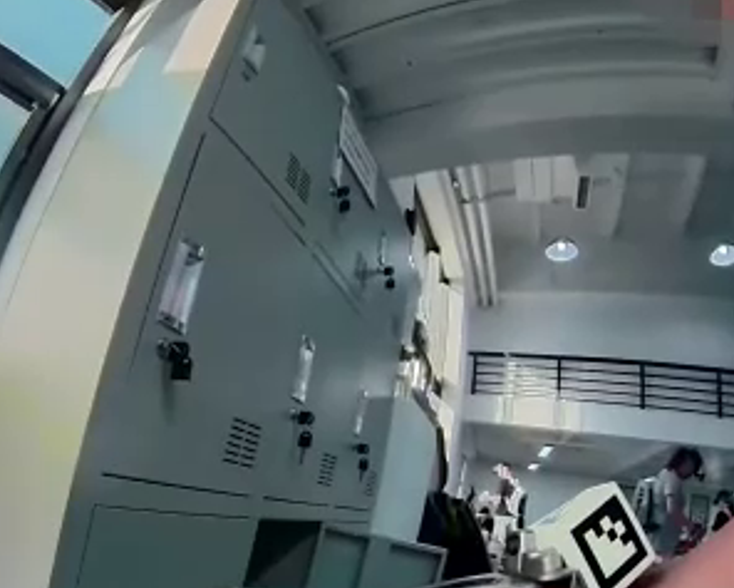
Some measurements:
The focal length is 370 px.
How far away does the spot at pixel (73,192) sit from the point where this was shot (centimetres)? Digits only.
50.7
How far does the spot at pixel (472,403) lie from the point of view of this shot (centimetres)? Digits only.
686.8
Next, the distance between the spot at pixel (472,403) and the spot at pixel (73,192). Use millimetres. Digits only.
7085
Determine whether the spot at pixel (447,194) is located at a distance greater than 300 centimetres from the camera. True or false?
true
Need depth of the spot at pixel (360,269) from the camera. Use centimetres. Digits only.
90.7
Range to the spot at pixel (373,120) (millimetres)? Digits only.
2275
